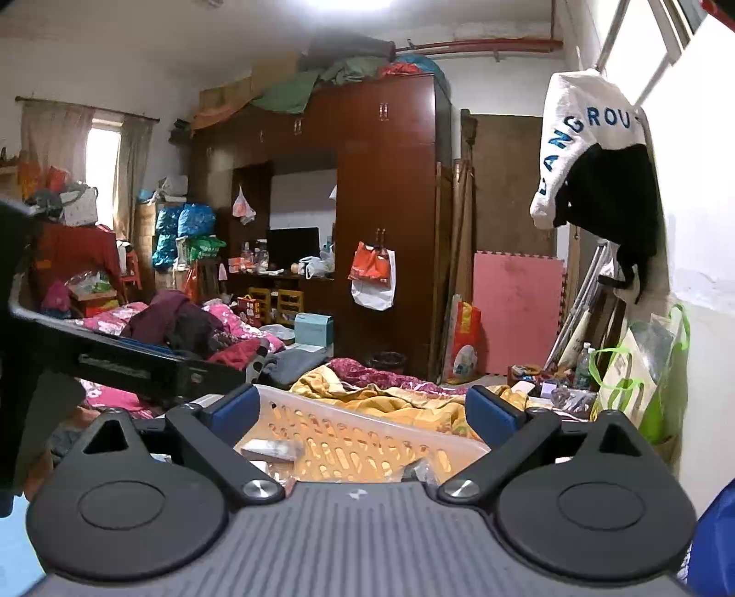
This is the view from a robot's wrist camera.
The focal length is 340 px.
Q: What is the depth value of the spot at (265, 65)? Roughly is fine.
A: 2.6 meters
Q: Please report the distance between the lens and the spot at (392, 476). Roughly is fine.
A: 0.3 meters
Q: From the camera's point of view, is the spot at (518, 107) or the spot at (269, 269) farther away?
A: the spot at (269, 269)
Q: Which has the larger depth value, the spot at (342, 476) or the spot at (494, 36)?
A: the spot at (494, 36)
Q: Compute the depth of the spot at (70, 299) in camera coordinates. Roughly is fine.
A: 2.0 meters
Q: How distant is the spot at (70, 299) from the spot at (518, 107)? Roughly is fine.
A: 4.0 meters
